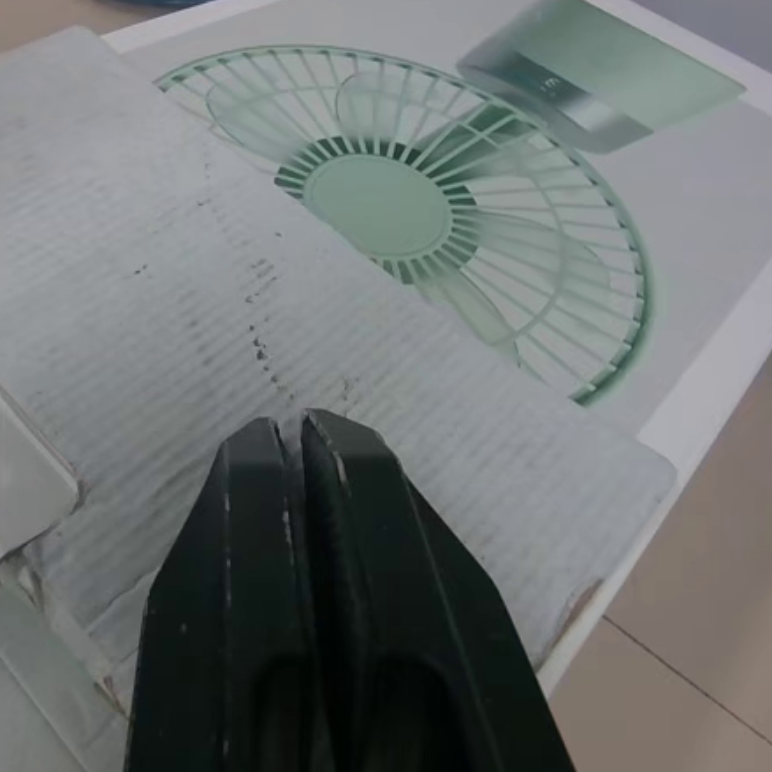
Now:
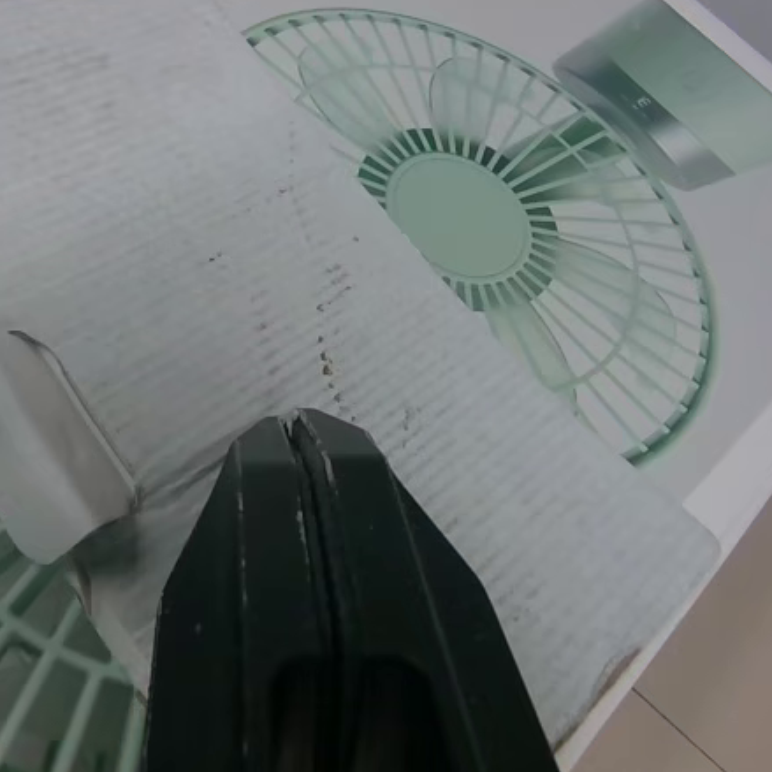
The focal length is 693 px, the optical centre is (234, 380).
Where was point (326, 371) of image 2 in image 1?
[260, 356]
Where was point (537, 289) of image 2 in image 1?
[464, 257]
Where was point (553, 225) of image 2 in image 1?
[471, 201]
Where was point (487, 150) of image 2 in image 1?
[398, 146]
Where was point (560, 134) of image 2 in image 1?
[468, 123]
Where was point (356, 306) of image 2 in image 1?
[282, 296]
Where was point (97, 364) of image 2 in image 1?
[31, 378]
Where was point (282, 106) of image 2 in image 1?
[194, 135]
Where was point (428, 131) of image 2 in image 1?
[338, 138]
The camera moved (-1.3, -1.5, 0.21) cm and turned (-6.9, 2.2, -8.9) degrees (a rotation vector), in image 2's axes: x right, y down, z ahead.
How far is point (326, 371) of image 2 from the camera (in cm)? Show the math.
Same point in image 1: (260, 356)
Lens distortion: small
With the camera's turn undone = (260, 356) rotated by (6.9, -2.2, 8.9) degrees = (244, 274)
Parallax in y = 274 - 371 = -97 px
Pixels from centre = 274 - 380 = -106 px
Depth = (focal length · move down - pixels from centre · move ahead) / parallax = (693 · (-1.5) - (-106) · 0.21) / (-97) = (-1039.5 - (-22.26)) / (-97) = -1017.24 / (-97) = 10.5 cm
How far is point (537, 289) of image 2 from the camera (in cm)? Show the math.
Same point in image 1: (464, 257)
Lens distortion: small
With the camera's turn undone = (464, 257) rotated by (6.9, -2.2, 8.9) degrees = (463, 207)
Parallax in y = 207 - 289 = -82 px
Pixels from centre = 207 - 380 = -173 px
Depth = (focal length · move down - pixels from centre · move ahead) / parallax = (693 · (-1.5) - (-173) · 0.21) / (-82) = (-1039.5 - (-36.33)) / (-82) = -1003.17 / (-82) = 12.2 cm
